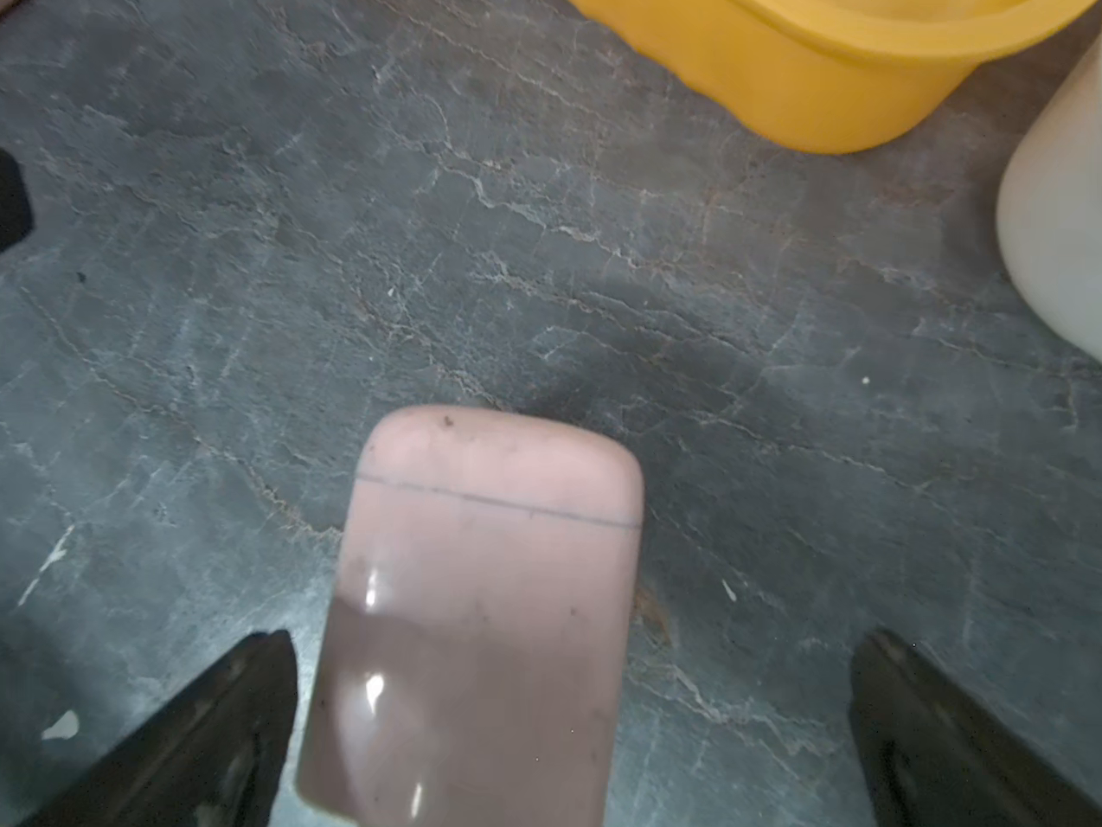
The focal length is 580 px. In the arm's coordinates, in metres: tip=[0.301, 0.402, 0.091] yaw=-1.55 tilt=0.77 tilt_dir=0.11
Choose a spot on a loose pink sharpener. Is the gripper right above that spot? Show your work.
Loose pink sharpener: at (476, 623)
Spot straight below the gripper: (573, 660)
Gap right in the image: about -0.017 m
Gap up in the image: about 0.005 m
Image right, in the arm's axes = (cos(yaw), sin(yaw)) = (cos(-1.55), sin(-1.55)) = (0.021, -1.000)
Image up, in the arm's axes = (-sin(yaw), cos(yaw)) = (1.000, 0.021)
Move = gap right * image right + gap up * image up = -0.017 * (0.021, -1.000) + 0.005 * (1.000, 0.021) = (0.005, 0.017) m
Goal = tip + move = (0.301, 0.402) + (0.005, 0.017) = (0.306, 0.419) m
Length of the move = sqrt(0.005^2 + 0.017^2) = 0.018 m
Lined up (within 0.02 m)? 0.018 < 0.02, so yes
